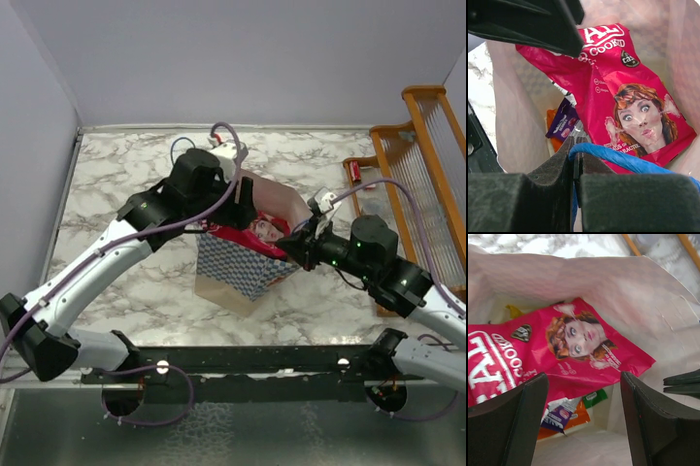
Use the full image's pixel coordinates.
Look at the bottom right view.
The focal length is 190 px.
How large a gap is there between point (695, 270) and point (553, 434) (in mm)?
578

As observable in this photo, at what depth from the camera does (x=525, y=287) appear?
25.4 centimetres

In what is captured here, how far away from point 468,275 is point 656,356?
0.251m

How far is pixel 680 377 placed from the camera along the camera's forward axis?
0.592ft

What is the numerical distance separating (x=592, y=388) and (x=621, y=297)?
0.131 m

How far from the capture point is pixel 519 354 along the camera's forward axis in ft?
0.741

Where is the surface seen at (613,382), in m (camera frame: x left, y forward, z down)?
(-0.038, 0.240, 0.041)

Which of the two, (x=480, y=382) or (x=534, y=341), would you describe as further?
(x=534, y=341)

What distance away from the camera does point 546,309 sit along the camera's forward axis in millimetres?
287

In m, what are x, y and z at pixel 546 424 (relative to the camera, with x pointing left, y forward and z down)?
(0.061, 0.316, 0.124)

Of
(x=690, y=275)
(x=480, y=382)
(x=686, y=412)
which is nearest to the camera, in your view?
(x=686, y=412)

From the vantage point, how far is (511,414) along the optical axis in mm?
82

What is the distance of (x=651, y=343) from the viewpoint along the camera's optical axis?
0.275 m

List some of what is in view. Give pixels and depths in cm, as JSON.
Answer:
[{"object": "purple packet", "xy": [556, 414], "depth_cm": 32.2}, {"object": "large pink-red snack bag", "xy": [557, 350], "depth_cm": 26.9}]

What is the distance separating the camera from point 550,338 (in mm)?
266

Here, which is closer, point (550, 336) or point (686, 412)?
point (686, 412)

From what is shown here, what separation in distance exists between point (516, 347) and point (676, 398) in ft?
0.679

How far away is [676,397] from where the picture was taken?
9.16 inches
